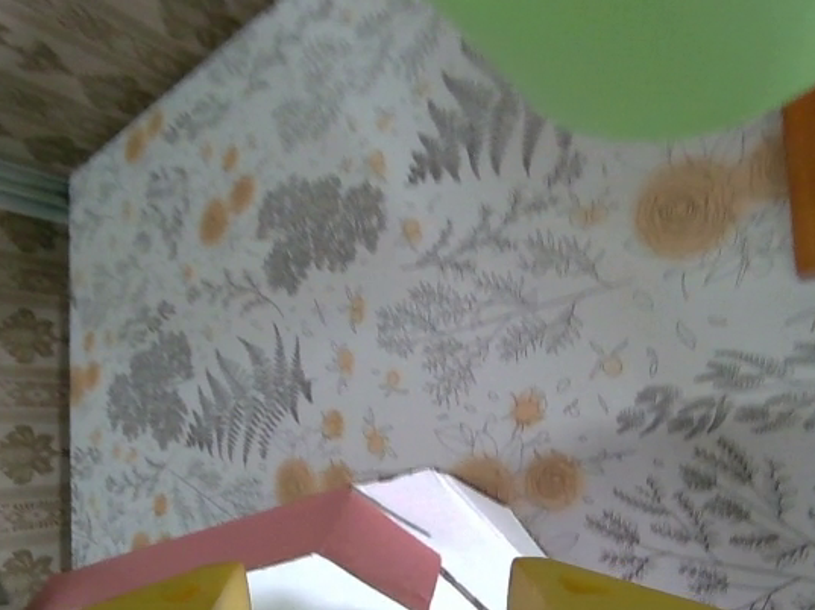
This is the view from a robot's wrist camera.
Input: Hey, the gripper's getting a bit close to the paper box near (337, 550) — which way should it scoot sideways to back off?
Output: Right.
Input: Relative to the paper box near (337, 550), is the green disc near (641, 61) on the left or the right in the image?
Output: Right.
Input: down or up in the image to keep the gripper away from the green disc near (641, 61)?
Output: Down.
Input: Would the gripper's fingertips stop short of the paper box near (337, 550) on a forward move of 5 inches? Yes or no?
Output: No.
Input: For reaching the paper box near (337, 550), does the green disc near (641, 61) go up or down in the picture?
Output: Down.
